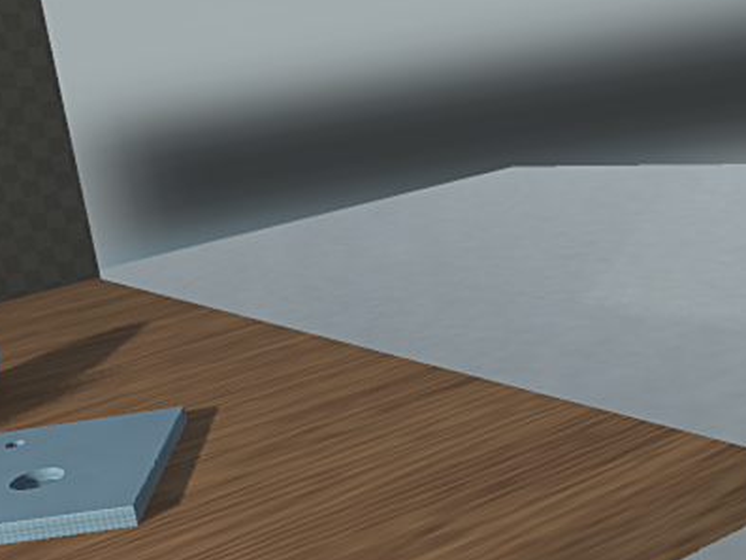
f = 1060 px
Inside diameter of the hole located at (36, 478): 25 millimeters
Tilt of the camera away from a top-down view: 78°
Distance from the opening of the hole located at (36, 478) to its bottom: 6 millimeters
